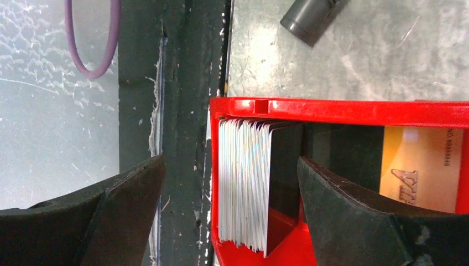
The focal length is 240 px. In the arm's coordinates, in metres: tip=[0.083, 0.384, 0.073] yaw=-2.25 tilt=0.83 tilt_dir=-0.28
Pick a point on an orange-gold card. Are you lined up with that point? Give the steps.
Orange-gold card: pixel (421, 165)
Where the gripper would land if lowered vertically: (234, 159)
Error right in the image: about 0.115 m
Error up in the image: about -0.006 m
Image right, in the arm's axes = (cos(yaw), sin(yaw)) = (cos(-2.25), sin(-2.25)) = (-0.628, -0.778)
Image up, in the arm's axes = (-sin(yaw), cos(yaw)) = (0.778, -0.628)
Move = error right * image right + error up * image up = 0.115 * (-0.628, -0.778) + (-0.006) * (0.778, -0.628) = (-0.077, -0.086) m
New position = tip + move = (0.083, 0.384) + (-0.077, -0.086) = (0.006, 0.298) m
Length of the move = sqrt((-0.077)^2 + (-0.086)^2) = 0.115 m
Lined up (within 0.02 m)? 0.115 >= 0.02, so no
